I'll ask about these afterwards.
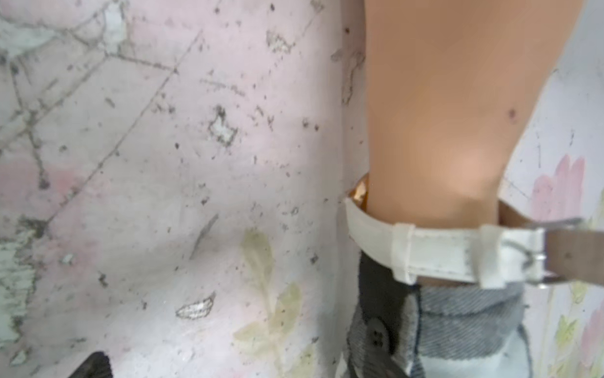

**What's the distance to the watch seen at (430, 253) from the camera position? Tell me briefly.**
I'd estimate 10.9 cm.

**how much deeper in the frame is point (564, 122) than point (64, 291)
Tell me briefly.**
Looks like 22.1 cm.

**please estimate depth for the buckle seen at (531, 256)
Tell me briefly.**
10.2 cm.

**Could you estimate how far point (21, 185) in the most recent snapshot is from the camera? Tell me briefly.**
7.7 cm or so.

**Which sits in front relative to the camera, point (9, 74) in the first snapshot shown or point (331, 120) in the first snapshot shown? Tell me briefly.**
It's point (9, 74) in the first snapshot shown.

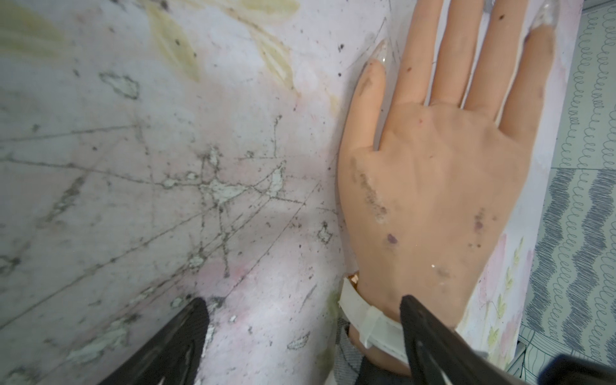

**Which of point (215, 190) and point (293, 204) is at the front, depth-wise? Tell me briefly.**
Point (215, 190).

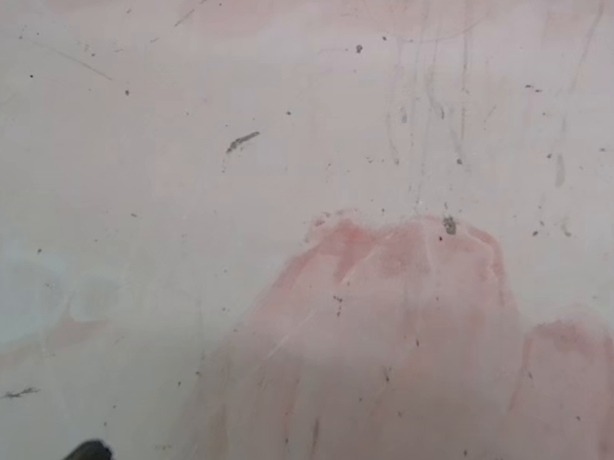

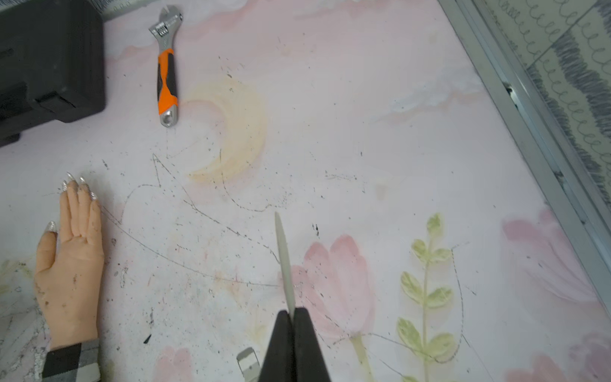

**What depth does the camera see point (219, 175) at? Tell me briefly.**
Looks like 33.4 cm.

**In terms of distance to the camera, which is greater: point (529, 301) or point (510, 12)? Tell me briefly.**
It would be point (510, 12).

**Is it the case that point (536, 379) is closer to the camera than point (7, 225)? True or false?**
True.

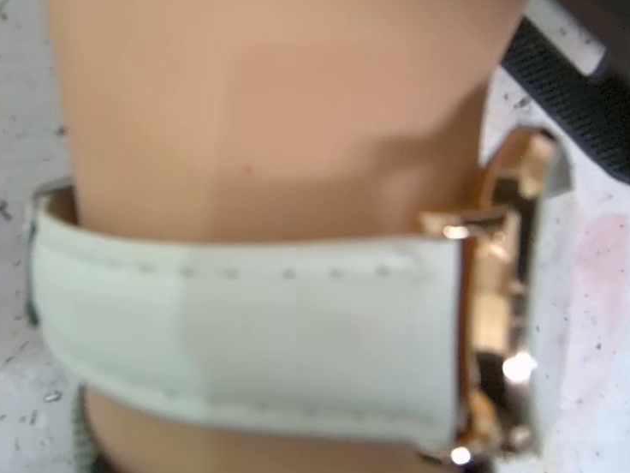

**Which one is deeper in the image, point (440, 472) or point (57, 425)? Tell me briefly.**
Point (57, 425) is the more distant one.

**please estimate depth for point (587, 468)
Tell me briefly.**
It's about 21.8 cm away.

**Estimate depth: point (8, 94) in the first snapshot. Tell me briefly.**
7.3 cm or so.

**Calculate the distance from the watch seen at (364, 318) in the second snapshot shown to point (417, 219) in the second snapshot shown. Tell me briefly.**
Approximately 5.7 cm.

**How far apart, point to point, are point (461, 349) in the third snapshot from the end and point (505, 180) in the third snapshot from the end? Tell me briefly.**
They're about 5.8 cm apart.

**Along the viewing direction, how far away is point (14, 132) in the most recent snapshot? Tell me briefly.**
About 11.8 cm from the camera.

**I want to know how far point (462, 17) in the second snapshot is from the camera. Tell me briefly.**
I'd estimate 11.4 cm.

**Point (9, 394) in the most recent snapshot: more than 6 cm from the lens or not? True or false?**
True.

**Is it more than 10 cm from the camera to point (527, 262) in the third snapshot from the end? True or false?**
True.

